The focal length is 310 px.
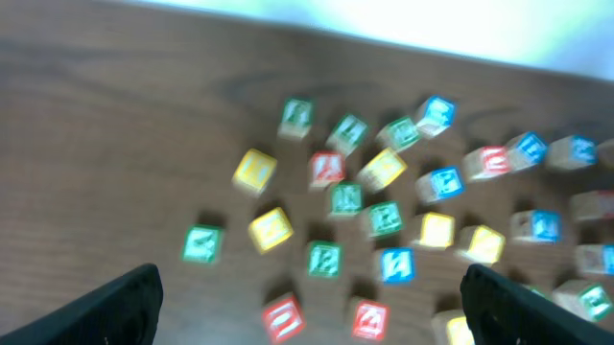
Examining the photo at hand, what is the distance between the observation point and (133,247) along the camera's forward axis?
304 mm

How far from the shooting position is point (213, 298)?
30.3cm

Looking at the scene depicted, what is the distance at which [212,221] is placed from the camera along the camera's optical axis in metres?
0.320

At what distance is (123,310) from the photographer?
0.252ft

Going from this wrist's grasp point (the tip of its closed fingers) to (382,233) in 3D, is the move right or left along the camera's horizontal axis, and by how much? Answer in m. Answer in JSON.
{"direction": "right", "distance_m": 0.073}

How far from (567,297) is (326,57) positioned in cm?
38.4

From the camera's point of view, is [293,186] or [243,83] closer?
[293,186]

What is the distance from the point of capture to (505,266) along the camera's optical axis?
1.151 ft

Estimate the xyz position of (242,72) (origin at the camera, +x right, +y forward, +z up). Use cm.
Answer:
(-7.9, 36.6, 11.8)

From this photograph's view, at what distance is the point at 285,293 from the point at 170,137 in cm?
20.5

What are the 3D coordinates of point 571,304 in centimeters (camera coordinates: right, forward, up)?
(28.3, 33.4, -14.2)

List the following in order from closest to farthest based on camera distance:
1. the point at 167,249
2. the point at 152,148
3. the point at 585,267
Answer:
the point at 167,249 < the point at 152,148 < the point at 585,267

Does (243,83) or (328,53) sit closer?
(243,83)

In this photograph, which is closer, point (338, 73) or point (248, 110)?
point (248, 110)

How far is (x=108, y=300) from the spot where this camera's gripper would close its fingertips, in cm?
5.2

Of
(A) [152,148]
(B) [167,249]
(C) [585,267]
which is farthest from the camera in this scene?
(C) [585,267]

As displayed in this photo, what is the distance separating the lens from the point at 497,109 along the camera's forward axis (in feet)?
1.319

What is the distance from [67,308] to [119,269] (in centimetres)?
27.4

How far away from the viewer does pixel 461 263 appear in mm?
345

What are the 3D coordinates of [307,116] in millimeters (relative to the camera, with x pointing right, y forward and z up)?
(-2, 330, 60)

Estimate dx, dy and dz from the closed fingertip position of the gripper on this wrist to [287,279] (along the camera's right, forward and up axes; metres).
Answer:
(-0.022, 0.221, -0.075)

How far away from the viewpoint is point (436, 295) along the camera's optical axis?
1.091 ft

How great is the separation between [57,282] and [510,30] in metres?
0.553

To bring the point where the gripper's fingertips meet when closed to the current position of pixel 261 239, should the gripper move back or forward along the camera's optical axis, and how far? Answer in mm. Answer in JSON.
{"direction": "forward", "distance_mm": 198}

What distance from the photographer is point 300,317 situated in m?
0.309

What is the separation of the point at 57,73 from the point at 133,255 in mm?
218

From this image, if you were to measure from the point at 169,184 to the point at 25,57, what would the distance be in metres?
0.213
